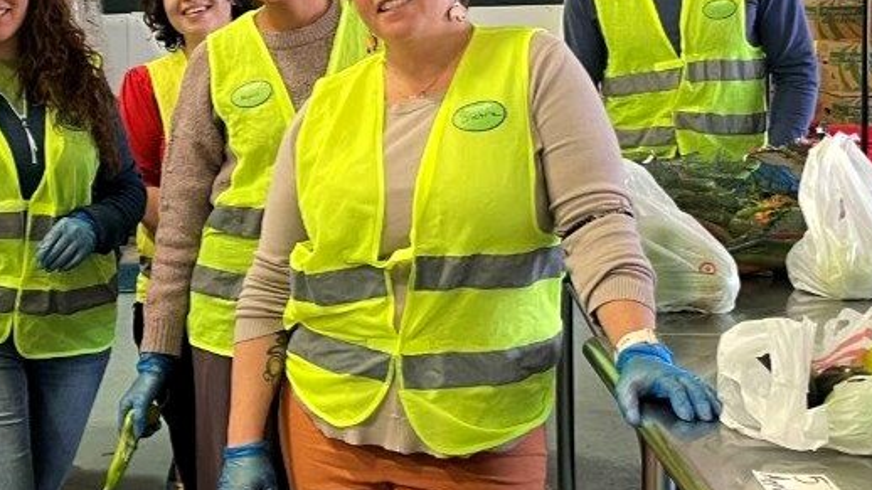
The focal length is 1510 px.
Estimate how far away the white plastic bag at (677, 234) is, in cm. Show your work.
Endpoints: (631, 160), (672, 314)
True size ≈ 24.4 cm
Size in pixels = sqrt((672 - 631)^2 + (314 - 160)^2) = 159 px
Distance = focal length * true size / size in pixels = 1510 * 24.4 / 159 = 231.7 cm
